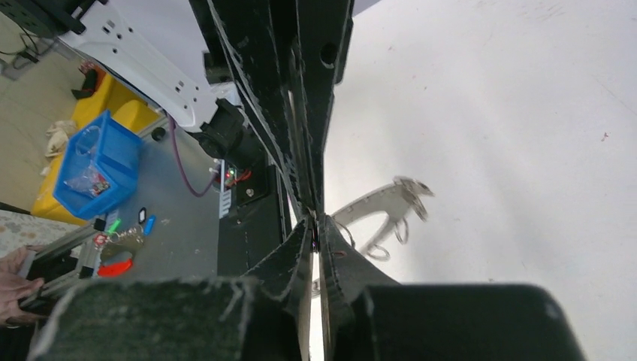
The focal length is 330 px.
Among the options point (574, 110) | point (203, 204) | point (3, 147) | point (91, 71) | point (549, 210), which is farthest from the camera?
point (91, 71)

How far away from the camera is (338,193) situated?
1.645ft

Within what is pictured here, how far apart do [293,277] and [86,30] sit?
45.2cm

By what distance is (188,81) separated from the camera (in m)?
0.498

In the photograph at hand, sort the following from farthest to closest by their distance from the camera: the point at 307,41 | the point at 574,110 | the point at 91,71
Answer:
the point at 91,71 > the point at 574,110 > the point at 307,41

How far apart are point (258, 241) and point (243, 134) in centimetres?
20.2

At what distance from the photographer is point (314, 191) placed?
0.496ft

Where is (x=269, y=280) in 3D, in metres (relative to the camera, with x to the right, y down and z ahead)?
(-0.012, 0.023, 0.076)

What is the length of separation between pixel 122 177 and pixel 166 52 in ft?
1.455

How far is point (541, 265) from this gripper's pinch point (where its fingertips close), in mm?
303

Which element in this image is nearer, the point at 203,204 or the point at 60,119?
the point at 203,204

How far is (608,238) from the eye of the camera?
1.038 feet

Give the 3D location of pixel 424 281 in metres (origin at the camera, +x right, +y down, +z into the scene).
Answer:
(0.124, 0.116, 0.381)

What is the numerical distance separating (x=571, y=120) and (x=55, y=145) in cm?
313.2

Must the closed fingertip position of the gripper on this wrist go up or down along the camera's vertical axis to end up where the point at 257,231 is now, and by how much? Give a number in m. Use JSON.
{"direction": "down", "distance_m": 0.063}

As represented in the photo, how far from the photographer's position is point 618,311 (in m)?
0.289

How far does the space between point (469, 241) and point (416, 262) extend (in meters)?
0.066

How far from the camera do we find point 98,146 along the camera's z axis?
76.2 centimetres

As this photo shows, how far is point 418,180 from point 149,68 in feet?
1.327

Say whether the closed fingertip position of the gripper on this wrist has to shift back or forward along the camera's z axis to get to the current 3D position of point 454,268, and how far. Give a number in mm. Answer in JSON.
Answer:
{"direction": "forward", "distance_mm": 222}

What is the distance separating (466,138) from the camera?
0.439 m

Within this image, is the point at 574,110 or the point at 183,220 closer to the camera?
the point at 574,110

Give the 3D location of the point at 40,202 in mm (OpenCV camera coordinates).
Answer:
(-1946, 135, 2245)

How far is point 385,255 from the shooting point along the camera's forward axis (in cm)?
41.8

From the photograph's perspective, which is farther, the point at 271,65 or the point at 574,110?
the point at 574,110

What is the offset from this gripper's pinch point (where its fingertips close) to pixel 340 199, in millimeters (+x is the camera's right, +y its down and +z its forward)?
(34, 7, 344)

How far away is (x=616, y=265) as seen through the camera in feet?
0.998
